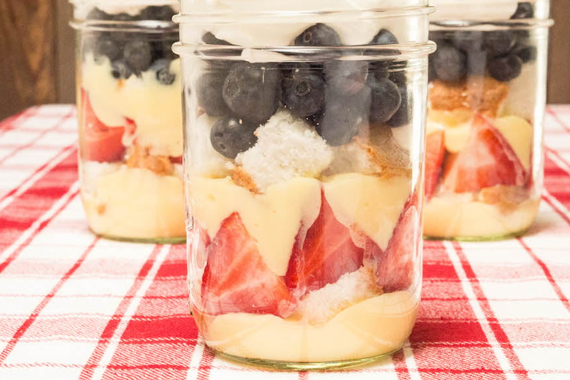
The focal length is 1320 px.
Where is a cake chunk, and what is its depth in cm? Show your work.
Position in the image: (285, 151)
Opposite edges: (237, 164), (325, 141)
Size in pixels = sqrt((325 - 237)**2 + (164 - 141)**2) = 91 px
Actual size ~ 2.8 cm
Distance = focal length * actual size / size in pixels = 1320 * 2.8 / 91 = 40.6 cm
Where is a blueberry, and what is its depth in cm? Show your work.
Position in the image: (252, 91)
Opposite edges: (248, 121), (255, 64)
Size in pixels = sqrt((255 - 248)**2 + (121 - 64)**2) = 57 px
Actual size ~ 1.8 cm
Distance = focal length * actual size / size in pixels = 1320 * 1.8 / 57 = 41.7 cm
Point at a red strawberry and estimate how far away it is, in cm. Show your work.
Position in the image: (322, 254)
Opposite edges: (297, 296), (340, 223)
Size in pixels = sqrt((340 - 297)**2 + (296 - 223)**2) = 85 px
Actual size ~ 2.7 cm
Distance = focal length * actual size / size in pixels = 1320 * 2.7 / 85 = 41.9 cm
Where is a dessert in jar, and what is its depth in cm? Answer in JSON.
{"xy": [303, 144], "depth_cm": 41.3}
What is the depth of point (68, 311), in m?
0.480
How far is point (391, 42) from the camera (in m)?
0.422
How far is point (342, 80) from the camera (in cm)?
41.4
